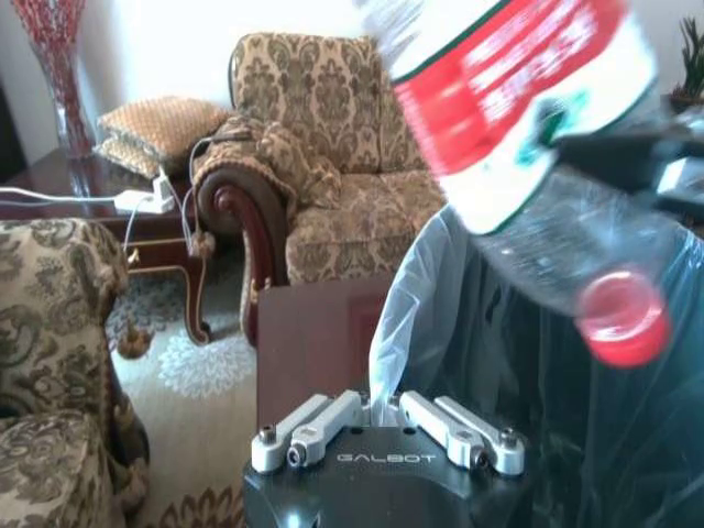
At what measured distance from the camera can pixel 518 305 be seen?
0.830ft

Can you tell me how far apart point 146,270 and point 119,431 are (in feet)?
2.035

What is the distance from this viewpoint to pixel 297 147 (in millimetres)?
1634

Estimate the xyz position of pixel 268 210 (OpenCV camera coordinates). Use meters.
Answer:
(-0.356, -0.173, 1.455)

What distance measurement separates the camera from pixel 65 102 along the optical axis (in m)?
1.778

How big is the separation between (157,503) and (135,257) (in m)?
0.739

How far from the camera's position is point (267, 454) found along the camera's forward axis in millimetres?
131

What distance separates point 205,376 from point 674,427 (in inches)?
62.99

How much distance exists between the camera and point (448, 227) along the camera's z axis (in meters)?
0.228

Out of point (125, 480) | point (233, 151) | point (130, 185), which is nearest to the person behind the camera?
point (125, 480)

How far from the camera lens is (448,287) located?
9.13 inches

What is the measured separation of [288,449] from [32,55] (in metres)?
2.574

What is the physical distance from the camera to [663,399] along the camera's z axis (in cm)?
22.8

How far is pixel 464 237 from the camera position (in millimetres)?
235

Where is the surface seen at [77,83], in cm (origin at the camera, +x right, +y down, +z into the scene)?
(-142.4, -70.4, 181.7)

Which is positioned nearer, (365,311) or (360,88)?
(365,311)

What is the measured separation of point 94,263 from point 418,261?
982mm

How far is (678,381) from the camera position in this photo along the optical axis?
8.85 inches

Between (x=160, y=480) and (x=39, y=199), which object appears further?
(x=39, y=199)

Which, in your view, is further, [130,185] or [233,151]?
[130,185]

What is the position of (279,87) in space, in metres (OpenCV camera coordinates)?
(-0.400, -0.704, 1.866)

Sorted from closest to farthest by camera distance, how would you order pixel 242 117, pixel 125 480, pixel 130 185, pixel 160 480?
pixel 125 480, pixel 160 480, pixel 130 185, pixel 242 117

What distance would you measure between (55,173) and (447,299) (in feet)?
6.983
